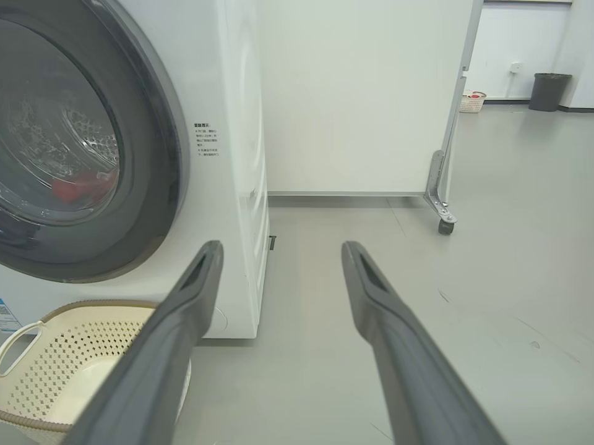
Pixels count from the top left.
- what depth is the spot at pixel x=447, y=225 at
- 1051 mm
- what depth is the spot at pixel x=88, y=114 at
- 419 mm
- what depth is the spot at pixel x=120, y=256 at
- 460 mm
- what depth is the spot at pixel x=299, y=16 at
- 915 mm
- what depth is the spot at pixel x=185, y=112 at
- 411 mm
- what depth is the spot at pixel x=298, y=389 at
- 568 mm
